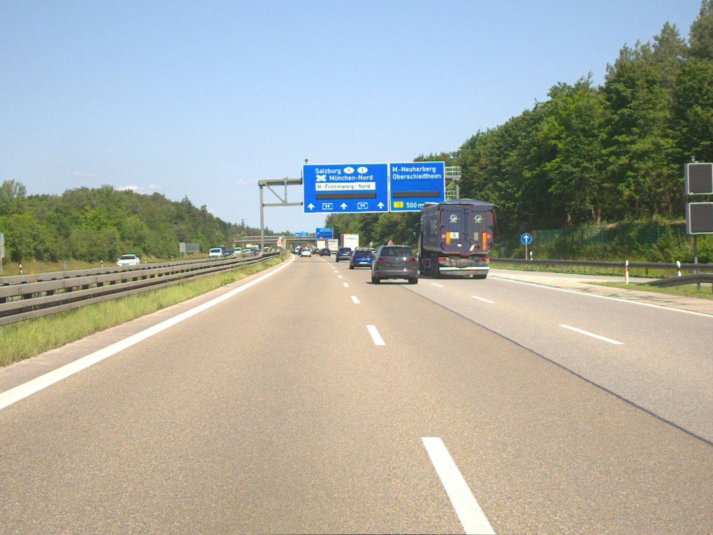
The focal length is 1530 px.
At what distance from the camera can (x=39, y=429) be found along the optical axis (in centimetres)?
1248

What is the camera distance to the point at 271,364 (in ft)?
62.7

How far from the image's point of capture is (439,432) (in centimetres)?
1243

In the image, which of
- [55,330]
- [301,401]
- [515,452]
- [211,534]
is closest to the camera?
[211,534]

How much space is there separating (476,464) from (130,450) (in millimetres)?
2573

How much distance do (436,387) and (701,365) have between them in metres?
4.42

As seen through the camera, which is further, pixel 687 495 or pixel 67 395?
pixel 67 395

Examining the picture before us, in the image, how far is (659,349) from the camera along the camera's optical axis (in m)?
22.1

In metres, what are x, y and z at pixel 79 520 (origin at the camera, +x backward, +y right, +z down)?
(-8.47, -1.53, 1.39)

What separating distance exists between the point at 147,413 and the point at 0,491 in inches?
165

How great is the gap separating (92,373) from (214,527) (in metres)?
9.97

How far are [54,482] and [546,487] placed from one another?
123 inches

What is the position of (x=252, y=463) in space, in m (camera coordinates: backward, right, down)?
(-10.56, -0.72, 1.34)

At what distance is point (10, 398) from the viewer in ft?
48.7

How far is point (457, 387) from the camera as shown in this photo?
16295mm

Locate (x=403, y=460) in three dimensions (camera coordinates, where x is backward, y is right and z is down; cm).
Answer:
(-1077, 33, 135)

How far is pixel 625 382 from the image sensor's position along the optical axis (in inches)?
672

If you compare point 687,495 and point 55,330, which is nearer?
point 687,495

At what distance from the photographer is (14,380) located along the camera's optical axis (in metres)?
16.8

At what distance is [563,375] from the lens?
17.6 metres

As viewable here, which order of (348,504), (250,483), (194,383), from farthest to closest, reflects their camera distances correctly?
(194,383) → (250,483) → (348,504)

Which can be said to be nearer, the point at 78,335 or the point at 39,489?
the point at 39,489

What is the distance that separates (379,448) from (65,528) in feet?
11.8
